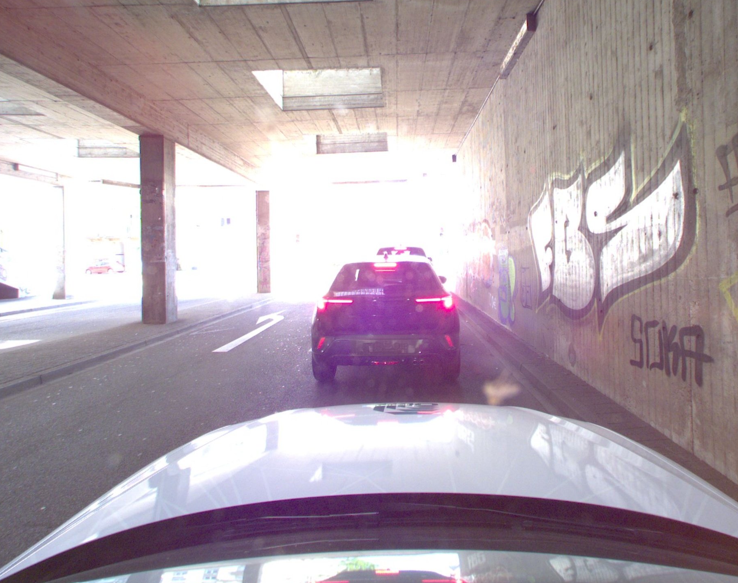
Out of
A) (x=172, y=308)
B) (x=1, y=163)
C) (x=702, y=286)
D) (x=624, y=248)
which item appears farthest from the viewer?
(x=1, y=163)

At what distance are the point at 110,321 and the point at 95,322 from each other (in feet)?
1.08

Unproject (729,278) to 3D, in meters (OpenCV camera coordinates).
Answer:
(2.25, -0.08, 2.29)

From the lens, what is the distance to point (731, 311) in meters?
2.29

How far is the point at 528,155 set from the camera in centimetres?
577

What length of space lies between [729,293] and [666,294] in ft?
1.89

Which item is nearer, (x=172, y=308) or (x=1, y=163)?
(x=172, y=308)

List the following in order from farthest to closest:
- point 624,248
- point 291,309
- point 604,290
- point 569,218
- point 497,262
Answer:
point 291,309, point 497,262, point 569,218, point 604,290, point 624,248

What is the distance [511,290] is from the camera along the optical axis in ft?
23.1

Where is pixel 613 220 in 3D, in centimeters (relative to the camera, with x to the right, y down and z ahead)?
(233, -66, 351)

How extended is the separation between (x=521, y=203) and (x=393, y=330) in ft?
11.4

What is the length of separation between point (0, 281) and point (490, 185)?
18274mm

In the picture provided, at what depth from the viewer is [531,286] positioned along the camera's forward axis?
5.90 metres

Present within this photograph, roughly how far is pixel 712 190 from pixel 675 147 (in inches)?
18.7

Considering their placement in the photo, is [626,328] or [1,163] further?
[1,163]

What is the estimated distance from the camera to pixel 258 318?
10.1 meters

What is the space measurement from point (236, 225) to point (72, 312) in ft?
123

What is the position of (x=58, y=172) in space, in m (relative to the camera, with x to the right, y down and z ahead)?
(-11.74, -4.55, 15.75)

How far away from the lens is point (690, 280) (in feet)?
8.56

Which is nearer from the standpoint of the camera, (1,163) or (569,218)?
(569,218)

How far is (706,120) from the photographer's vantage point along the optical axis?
7.64 ft

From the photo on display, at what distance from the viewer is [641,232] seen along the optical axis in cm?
312

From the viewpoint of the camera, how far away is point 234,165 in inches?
488
